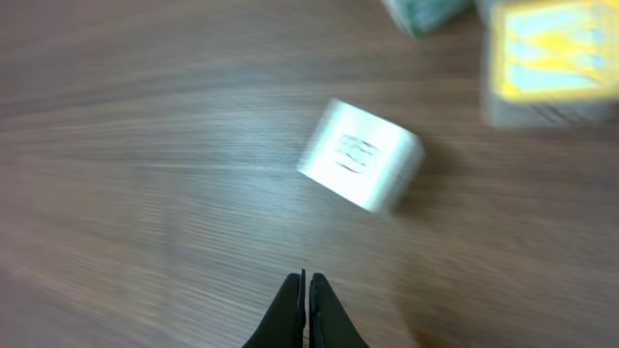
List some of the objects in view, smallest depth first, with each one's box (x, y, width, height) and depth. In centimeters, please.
yellow and white box: [490, 0, 129, 102]; 9.1 cm
white cube: [298, 100, 127, 113]; 10.7 cm

